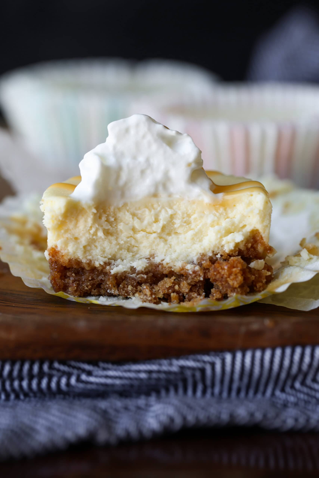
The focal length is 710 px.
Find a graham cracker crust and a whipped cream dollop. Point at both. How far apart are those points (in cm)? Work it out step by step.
Graham cracker crust: pixel (166, 279), depth ≈ 17.0 cm
Whipped cream dollop: pixel (142, 164), depth ≈ 16.8 cm
Difference across the image ≈ 2.8 cm
Depth difference = 17.0 - 16.8 = 0.2 cm
Distance = √(difference across the image² + depth difference²) = √(2.8² + 0.2²) = 2.8 cm
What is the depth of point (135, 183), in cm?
16.9
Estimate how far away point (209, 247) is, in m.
0.17
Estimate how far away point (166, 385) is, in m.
0.15
